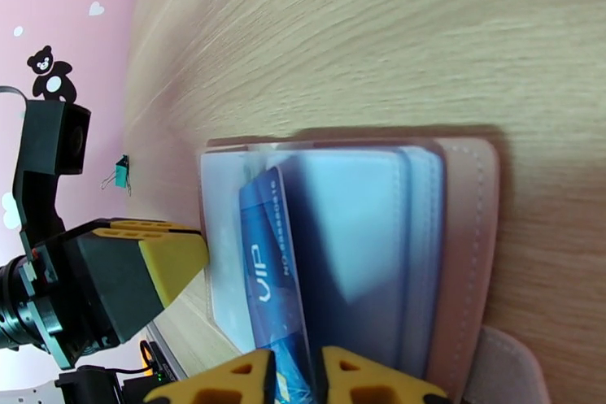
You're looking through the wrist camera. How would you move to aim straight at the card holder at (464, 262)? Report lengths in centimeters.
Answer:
3.7 cm to the right, 3.9 cm up
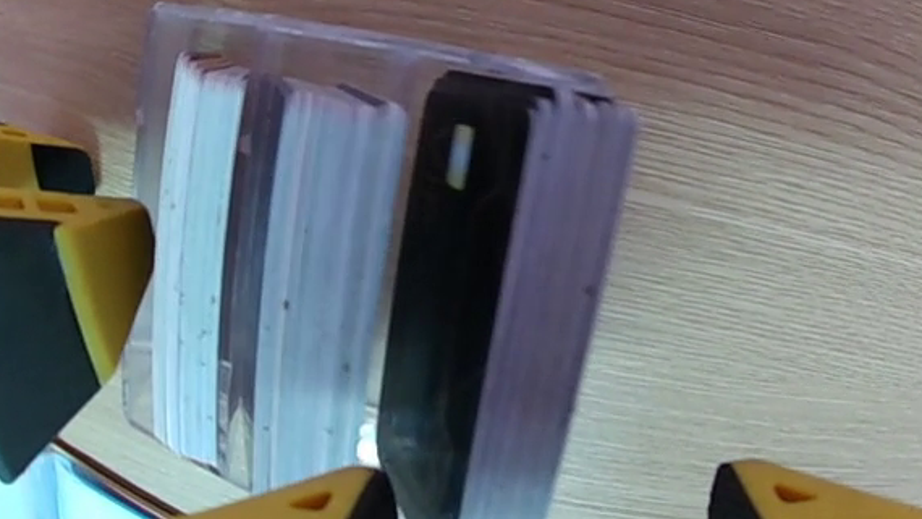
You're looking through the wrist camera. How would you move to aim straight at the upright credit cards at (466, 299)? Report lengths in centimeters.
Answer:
1.4 cm to the left, 1.8 cm up
